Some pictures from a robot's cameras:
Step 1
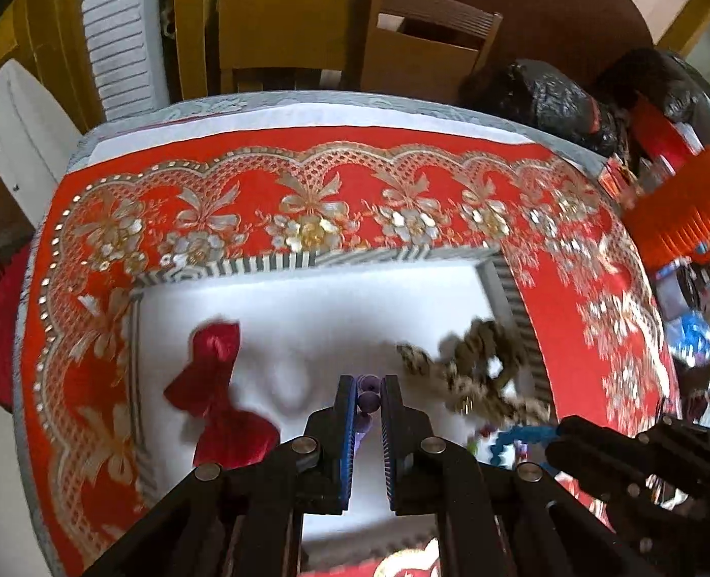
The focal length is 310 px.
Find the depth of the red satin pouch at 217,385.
about 0.188 metres
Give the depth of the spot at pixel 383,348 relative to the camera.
about 0.250 metres
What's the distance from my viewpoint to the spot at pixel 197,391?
about 0.187 metres
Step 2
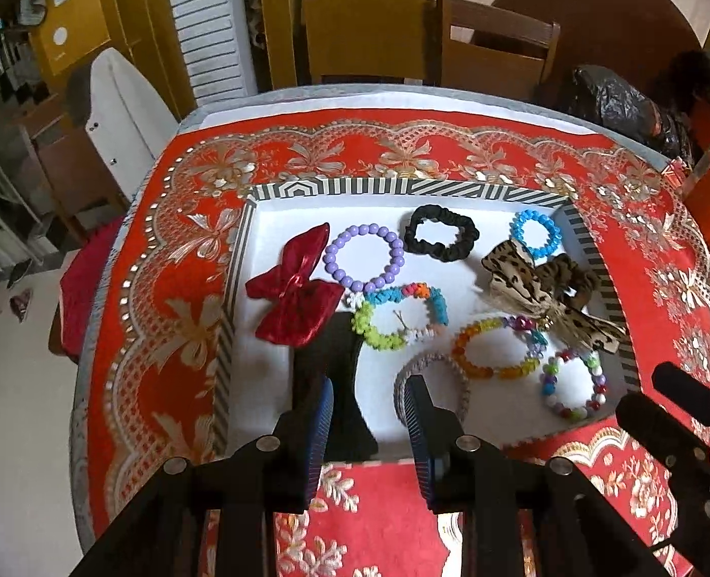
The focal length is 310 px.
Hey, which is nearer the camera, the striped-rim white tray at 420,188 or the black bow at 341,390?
the black bow
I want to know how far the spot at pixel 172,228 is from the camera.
about 0.293 metres
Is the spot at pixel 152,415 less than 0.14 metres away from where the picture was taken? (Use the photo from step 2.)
no
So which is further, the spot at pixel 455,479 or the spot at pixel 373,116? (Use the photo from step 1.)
the spot at pixel 373,116
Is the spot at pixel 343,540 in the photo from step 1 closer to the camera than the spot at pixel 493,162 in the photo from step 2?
yes
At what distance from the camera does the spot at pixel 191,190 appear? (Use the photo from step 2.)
about 0.320 metres
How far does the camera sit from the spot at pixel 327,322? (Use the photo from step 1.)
about 0.250 metres
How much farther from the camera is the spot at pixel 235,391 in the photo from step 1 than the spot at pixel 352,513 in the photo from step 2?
0.042 metres
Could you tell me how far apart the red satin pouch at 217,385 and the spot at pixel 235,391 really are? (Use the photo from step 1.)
about 0.027 metres
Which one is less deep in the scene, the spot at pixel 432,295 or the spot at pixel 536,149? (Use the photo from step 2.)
the spot at pixel 432,295
